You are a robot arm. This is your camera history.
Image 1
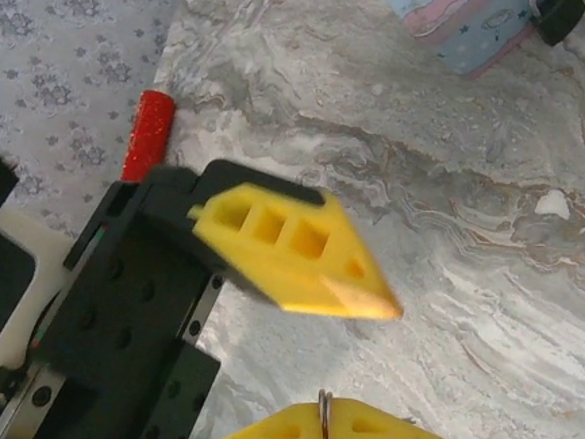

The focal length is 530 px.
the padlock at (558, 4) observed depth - 0.325 meters.
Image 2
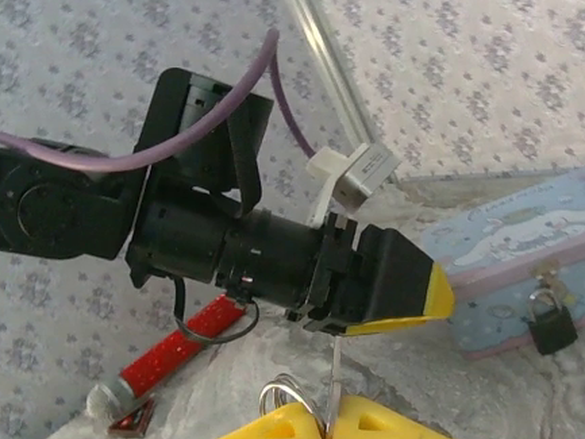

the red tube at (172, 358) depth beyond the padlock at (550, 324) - 0.274 meters.
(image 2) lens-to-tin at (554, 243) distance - 0.392 meters.
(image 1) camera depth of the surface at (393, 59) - 0.438 meters.
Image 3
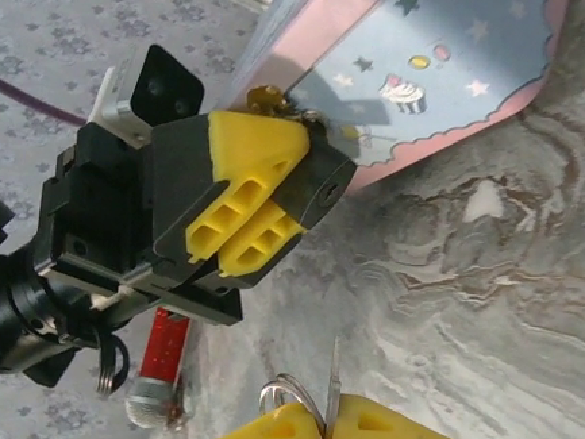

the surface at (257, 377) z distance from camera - 0.378 meters.
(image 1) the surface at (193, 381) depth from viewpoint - 0.189 meters.
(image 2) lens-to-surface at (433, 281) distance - 0.319 meters.
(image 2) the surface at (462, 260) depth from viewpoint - 0.435 meters.
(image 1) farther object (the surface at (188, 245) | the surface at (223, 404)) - The surface at (223, 404).
